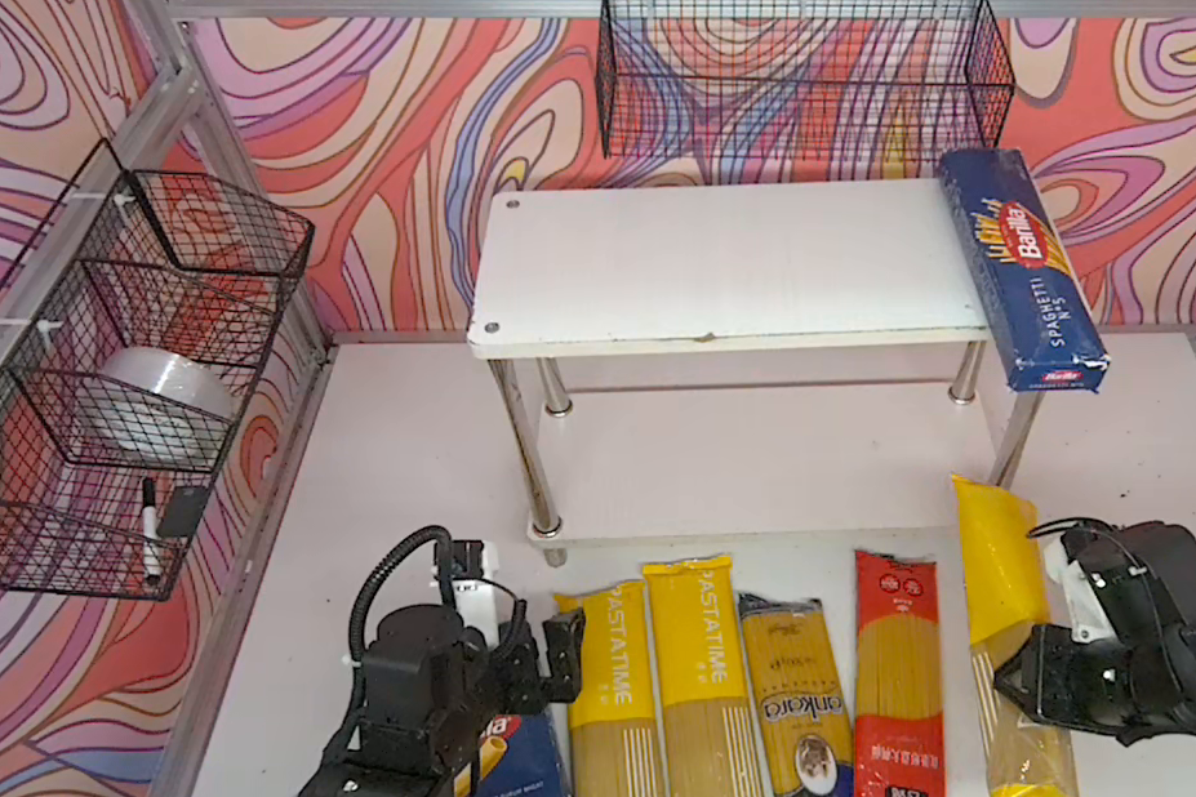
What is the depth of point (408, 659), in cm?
60.4
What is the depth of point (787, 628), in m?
0.945
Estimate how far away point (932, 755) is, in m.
0.864
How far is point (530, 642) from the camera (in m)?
0.731
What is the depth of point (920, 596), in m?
0.974
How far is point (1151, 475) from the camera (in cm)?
110.7
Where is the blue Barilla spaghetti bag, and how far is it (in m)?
(1054, 350), 0.692 m
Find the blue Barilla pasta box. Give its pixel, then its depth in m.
(515, 796), 0.792 m
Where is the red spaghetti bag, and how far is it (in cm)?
(901, 757), 85.4 cm
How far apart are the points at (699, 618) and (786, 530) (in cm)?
12.5
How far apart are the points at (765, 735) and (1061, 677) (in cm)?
32.3
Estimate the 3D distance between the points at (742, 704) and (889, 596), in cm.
19.0
